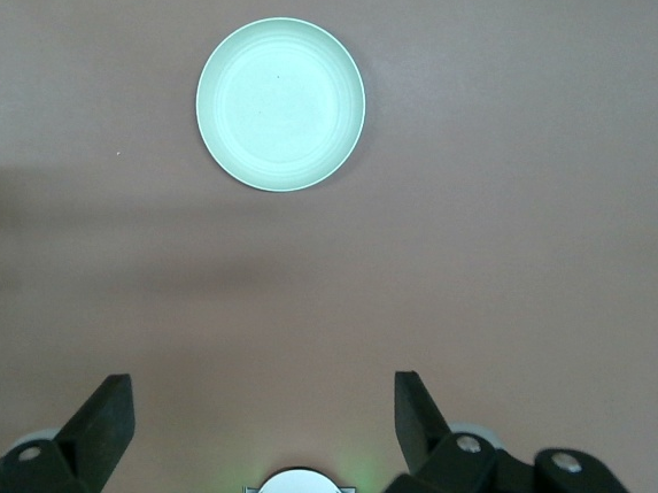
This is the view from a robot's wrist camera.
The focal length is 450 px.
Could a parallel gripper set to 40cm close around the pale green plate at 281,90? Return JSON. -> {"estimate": true}
